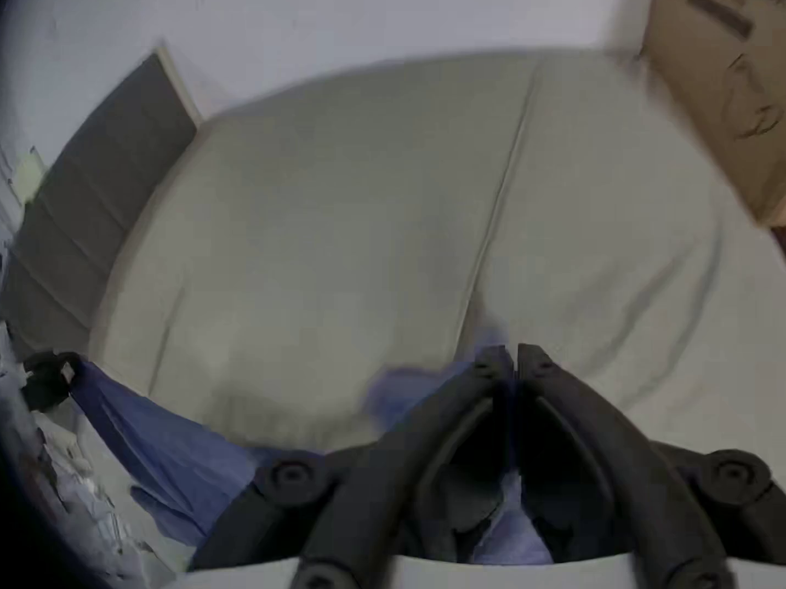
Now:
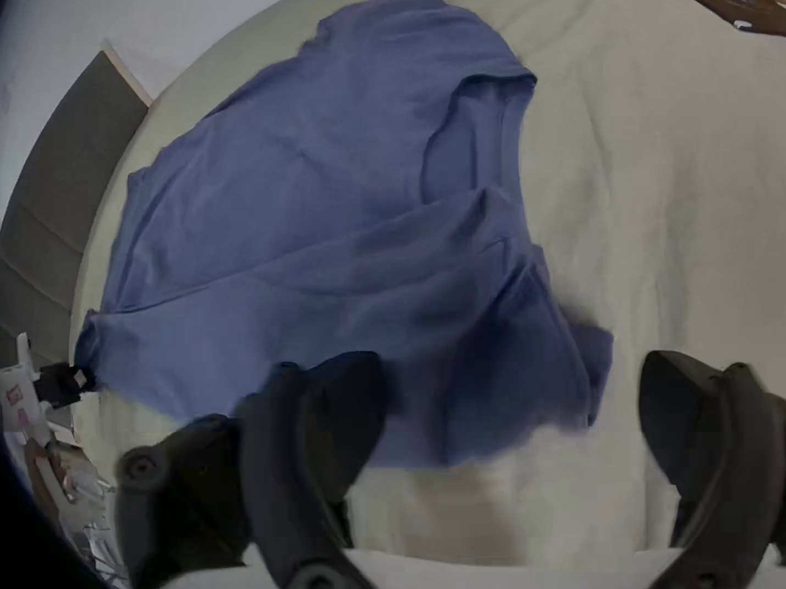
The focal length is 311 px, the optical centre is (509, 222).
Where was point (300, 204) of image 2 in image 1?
hidden
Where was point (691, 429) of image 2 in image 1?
on the gripper
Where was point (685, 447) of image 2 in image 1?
on the gripper
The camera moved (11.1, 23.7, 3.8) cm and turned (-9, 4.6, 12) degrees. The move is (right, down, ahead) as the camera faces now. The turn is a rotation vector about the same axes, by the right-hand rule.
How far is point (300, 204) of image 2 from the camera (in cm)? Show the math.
In image 1: hidden, so can't triangulate
Depth ≈ 22.4 cm
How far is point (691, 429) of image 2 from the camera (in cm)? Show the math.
In image 1: it moves with the camera, so can't triangulate
Depth ≈ 6.5 cm
